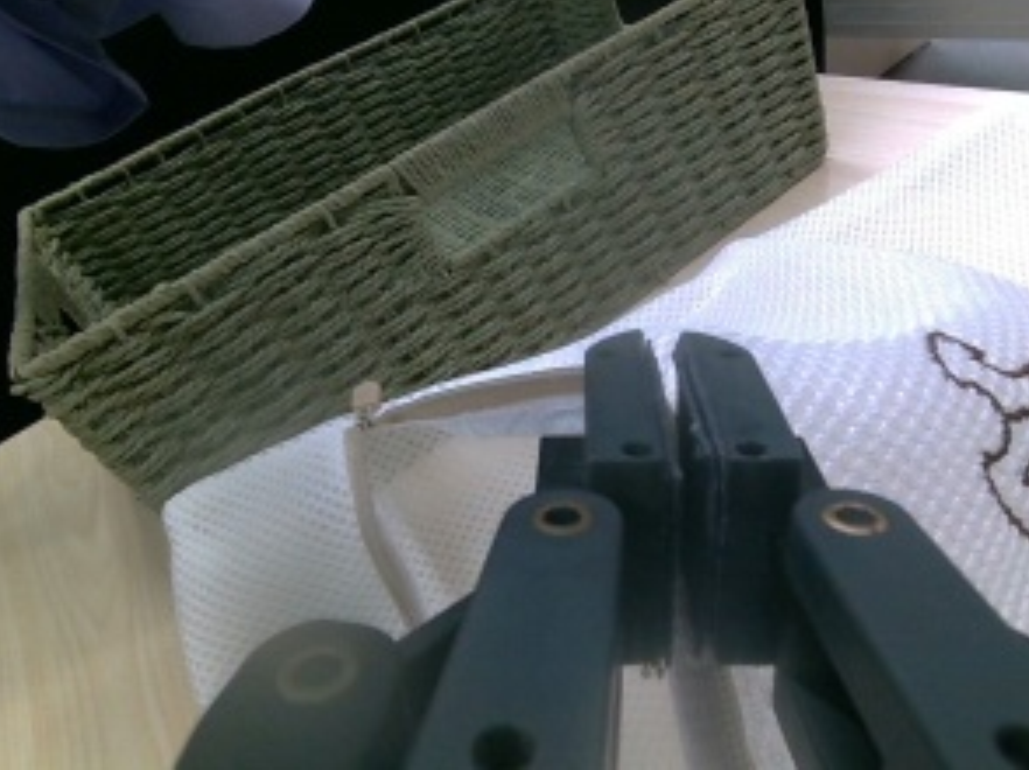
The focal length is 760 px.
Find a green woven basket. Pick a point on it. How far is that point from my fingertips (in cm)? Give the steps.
Where the fingertips would meet: at (654, 393), depth ≈ 11.2 cm
Green woven basket: at (407, 218), depth ≈ 30.9 cm
Forward = object depth − fingertip depth = 30.9 − 11.2 = 19.7 cm
Right of the fingertips ≈ -8.4 cm
Down from the fingertips ≈ -5.9 cm
Distance = √(forward² + right² + down²) = √(19.7² + (-8.4)² + (-5.9)²) = 22.2 cm
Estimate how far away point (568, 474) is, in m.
0.090
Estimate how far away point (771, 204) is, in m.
0.415
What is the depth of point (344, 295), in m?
0.305
